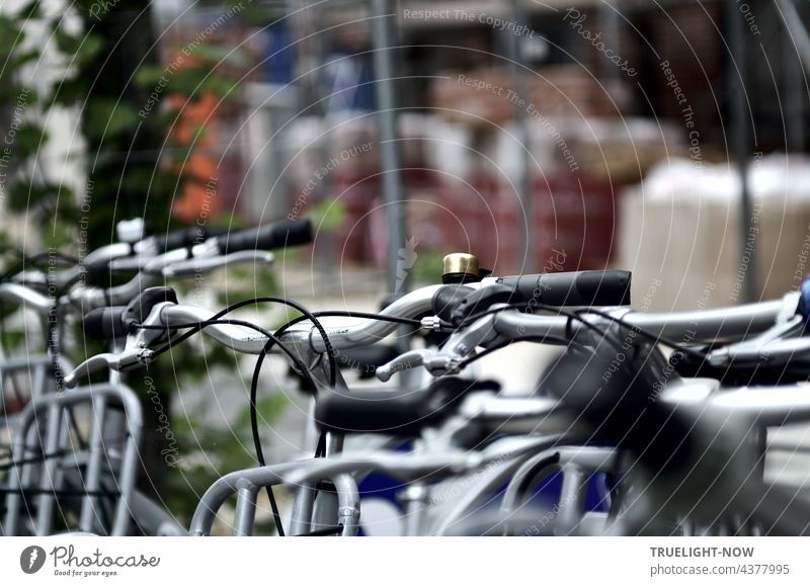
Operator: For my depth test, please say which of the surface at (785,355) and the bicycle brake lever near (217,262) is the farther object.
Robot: That would be the bicycle brake lever near (217,262).
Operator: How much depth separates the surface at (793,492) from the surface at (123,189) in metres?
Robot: Approximately 0.91 m.
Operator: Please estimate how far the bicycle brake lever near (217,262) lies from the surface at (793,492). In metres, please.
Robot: It's about 0.62 m.
